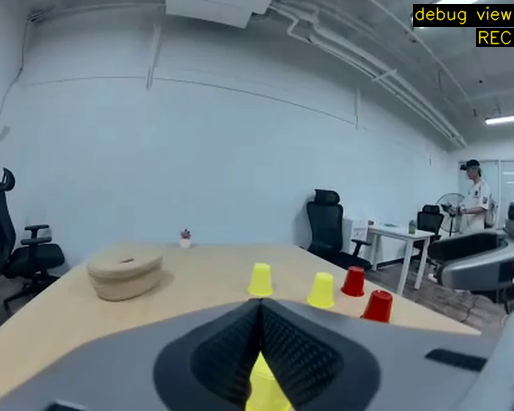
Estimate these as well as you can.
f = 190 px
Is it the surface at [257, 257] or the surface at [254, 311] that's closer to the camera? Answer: The surface at [254, 311].
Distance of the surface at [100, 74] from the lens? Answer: 1.3 metres.
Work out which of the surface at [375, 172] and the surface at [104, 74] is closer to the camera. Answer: The surface at [104, 74].
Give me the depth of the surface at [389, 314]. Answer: 0.3 metres.
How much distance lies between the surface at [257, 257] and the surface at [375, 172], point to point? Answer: 2.5 metres.
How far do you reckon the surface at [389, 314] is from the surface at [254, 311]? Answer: 0.4 metres.
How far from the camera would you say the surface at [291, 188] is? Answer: 2.0 metres.
